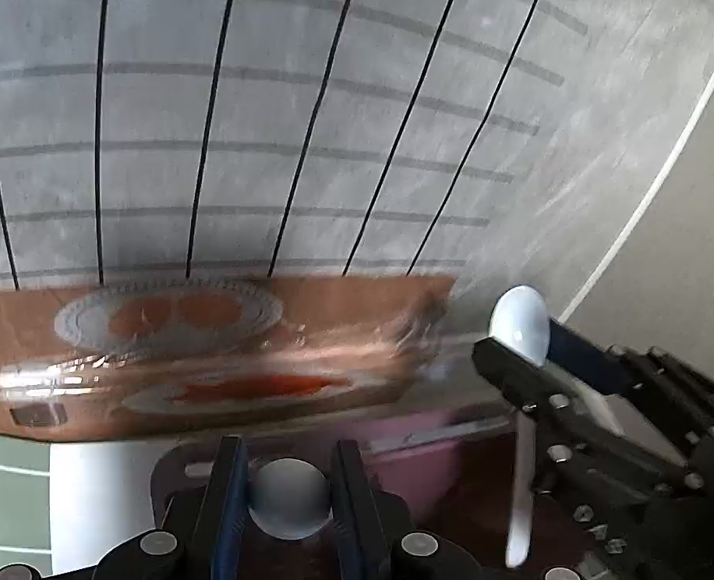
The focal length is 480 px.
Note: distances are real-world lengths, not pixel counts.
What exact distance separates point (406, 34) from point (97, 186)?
0.131 m

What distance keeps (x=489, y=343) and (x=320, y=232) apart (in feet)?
0.300

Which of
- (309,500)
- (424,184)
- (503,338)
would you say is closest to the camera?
(309,500)

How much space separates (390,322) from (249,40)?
0.190 m

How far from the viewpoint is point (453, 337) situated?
1.103ft

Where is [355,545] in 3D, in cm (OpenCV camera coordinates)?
(0.1, 4.5, 7.6)

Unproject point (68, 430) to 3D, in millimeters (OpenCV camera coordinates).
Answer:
(-166, 81, 234)

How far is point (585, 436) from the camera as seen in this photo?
0.464 feet

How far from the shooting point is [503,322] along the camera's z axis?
0.202 m

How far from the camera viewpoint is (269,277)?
23.1cm

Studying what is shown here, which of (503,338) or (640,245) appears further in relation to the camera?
(640,245)

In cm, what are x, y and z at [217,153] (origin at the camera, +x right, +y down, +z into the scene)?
(-5.2, -5.3, 17.3)

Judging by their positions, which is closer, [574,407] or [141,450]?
[574,407]

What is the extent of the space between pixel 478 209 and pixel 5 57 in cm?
22.7

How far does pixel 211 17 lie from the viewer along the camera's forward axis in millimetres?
134

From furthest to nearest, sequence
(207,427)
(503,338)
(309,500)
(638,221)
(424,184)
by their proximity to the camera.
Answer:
1. (638,221)
2. (207,427)
3. (424,184)
4. (503,338)
5. (309,500)

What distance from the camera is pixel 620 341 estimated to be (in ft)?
1.103

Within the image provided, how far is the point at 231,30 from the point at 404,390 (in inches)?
10.38

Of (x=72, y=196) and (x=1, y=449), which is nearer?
(x=72, y=196)

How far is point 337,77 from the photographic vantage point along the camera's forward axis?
16.8 centimetres

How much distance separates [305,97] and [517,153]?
119mm

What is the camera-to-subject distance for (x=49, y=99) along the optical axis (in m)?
0.128

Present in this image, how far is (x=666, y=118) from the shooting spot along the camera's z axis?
0.253 meters
